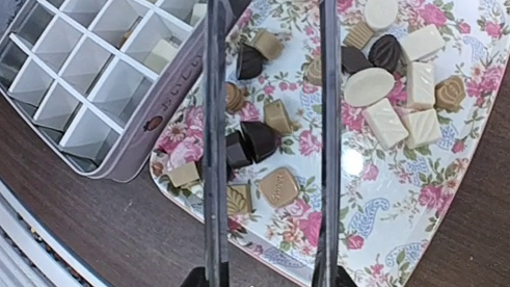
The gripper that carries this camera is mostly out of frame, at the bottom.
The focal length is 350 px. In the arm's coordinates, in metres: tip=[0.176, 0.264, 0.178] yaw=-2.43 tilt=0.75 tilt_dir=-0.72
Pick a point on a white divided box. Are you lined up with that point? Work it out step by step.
White divided box: at (83, 53)
Where the gripper would land if lowered vertically: (296, 236)
Gap right in the image ~ -0.169 m
Gap up in the image ~ 0.142 m
Image right, in the arm's axes = (cos(yaw), sin(yaw)) = (cos(-2.43), sin(-2.43)) = (-0.757, -0.653)
Image up, in the arm's axes = (-sin(yaw), cos(yaw)) = (0.653, -0.757)
Move = gap right * image right + gap up * image up = -0.169 * (-0.757, -0.653) + 0.142 * (0.653, -0.757) = (0.221, 0.003) m
New position = tip + move = (0.176, 0.264) + (0.221, 0.003) = (0.397, 0.267) m
Distance to move = sqrt(0.221**2 + 0.003**2) = 0.221 m
Lined up (within 0.02 m)? 0.221 >= 0.02, so no
